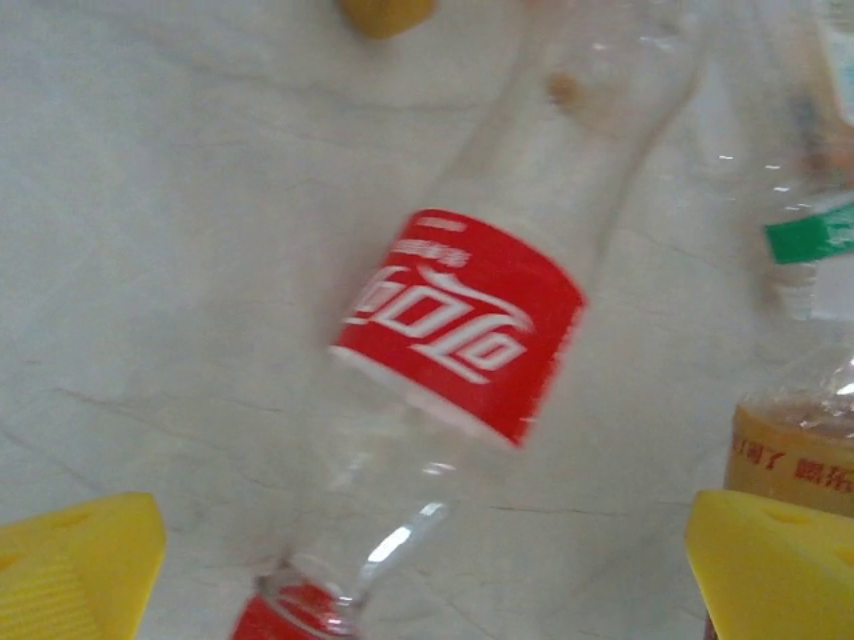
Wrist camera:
Operator: Which way in the onboard image, up or down, gets the tool pointing at the green label located at column 819, row 236? Reply in plain English.
Robot: In the camera picture, the jaws need to travel toward the green label located at column 819, row 236 by going up.
Operator: Given the wrist camera frame, should the end effector be moved up or down to point directly at the red label located at column 467, row 314? Reply in plain English.
Robot: In the gripper's camera frame, the direction toward the red label located at column 467, row 314 is up.
Operator: If I wanted my jaws lined up with the green label located at column 819, row 236, how far would I slide sideways? A rough figure will do. Reply in plain English.
Robot: I need to move sideways to line up with the green label located at column 819, row 236, and the move is 6 in right.
Operator: What is the depth value of the green label located at column 819, row 236? A rough figure will do. Reply in plain English.
Robot: Relative to the camera, the green label located at column 819, row 236 sits at a depth of 8 in.
